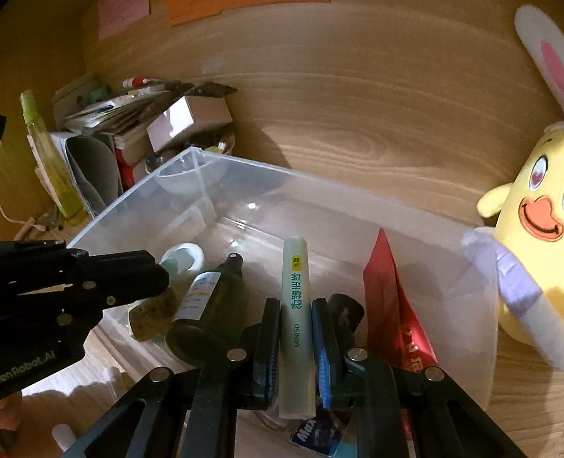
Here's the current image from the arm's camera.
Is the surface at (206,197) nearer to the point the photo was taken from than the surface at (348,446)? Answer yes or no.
no

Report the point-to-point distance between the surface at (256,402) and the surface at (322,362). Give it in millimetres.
roughly 27 mm

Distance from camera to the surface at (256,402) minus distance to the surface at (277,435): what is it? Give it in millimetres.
roughly -47 mm

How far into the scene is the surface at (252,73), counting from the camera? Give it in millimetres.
roughly 236 mm

